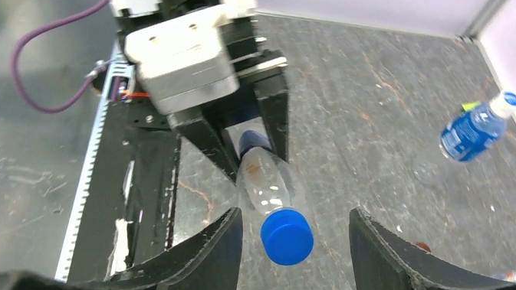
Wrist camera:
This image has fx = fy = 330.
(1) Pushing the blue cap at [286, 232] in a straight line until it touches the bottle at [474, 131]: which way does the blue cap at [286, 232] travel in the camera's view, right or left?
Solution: Right
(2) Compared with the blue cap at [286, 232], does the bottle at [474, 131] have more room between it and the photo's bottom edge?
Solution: Yes
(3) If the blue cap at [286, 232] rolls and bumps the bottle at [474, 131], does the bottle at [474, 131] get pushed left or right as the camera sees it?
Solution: Right
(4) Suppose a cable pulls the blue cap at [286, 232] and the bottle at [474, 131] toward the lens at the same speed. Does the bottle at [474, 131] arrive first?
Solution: No
